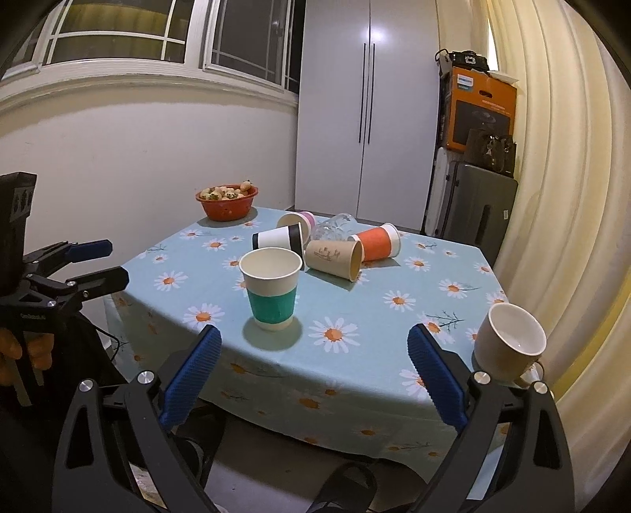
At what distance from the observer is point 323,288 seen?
398 millimetres

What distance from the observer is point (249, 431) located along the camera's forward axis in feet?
1.675

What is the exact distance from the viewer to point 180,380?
0.070m

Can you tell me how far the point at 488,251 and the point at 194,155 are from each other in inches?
60.36

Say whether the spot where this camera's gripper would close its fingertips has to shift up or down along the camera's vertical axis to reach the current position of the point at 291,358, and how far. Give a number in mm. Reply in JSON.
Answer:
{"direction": "down", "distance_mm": 76}

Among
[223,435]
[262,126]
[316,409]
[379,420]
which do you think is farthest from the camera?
[262,126]

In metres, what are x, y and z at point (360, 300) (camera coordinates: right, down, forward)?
(0.075, 0.060, 0.372)

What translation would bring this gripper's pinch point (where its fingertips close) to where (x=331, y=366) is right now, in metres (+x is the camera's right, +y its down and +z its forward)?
(0.021, 0.083, 0.134)

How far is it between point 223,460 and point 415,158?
184.8cm

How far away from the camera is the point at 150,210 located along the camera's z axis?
28.24 inches

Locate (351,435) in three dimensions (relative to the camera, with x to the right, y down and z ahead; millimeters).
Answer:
(59, 259, 292)

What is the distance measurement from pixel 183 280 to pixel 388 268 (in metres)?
0.386

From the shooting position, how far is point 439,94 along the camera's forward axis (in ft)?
3.844

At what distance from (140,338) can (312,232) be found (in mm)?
425

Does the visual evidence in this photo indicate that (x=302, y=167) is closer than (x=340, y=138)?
No

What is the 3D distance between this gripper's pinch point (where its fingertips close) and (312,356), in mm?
163

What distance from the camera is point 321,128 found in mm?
1568

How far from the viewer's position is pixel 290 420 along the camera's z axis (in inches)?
12.87

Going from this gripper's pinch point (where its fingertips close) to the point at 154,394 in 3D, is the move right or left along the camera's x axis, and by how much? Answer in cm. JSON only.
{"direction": "left", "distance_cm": 5.5}

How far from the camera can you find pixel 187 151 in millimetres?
810

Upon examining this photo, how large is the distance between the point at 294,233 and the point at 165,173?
2.174ft

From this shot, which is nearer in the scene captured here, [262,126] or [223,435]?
[223,435]

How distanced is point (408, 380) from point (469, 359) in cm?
10.2

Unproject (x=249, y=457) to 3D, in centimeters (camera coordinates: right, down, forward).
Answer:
(-15.7, 48.4, 44.4)

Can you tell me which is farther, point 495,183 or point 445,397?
point 495,183

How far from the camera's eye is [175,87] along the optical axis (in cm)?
61.3

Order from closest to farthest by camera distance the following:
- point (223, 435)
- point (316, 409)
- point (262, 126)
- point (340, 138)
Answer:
point (316, 409), point (223, 435), point (262, 126), point (340, 138)
